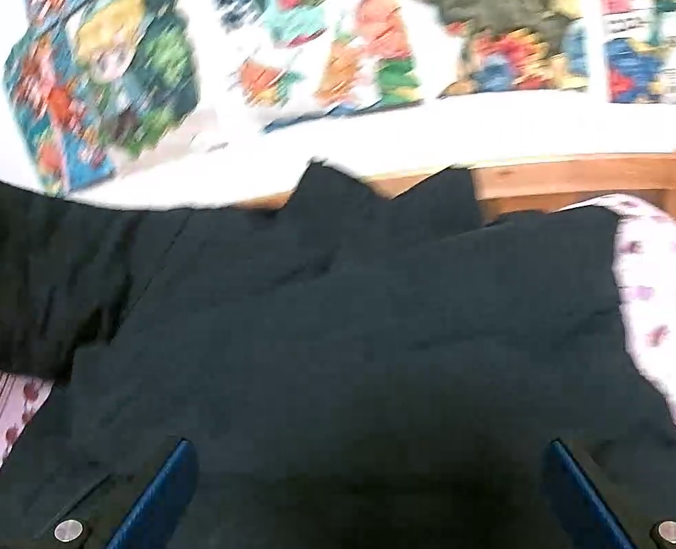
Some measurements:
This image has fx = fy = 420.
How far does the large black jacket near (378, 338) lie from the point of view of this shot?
27.1cm

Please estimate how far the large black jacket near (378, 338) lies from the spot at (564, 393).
12.2cm

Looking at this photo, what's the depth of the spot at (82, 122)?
67.7cm

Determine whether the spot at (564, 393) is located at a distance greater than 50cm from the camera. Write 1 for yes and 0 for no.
0

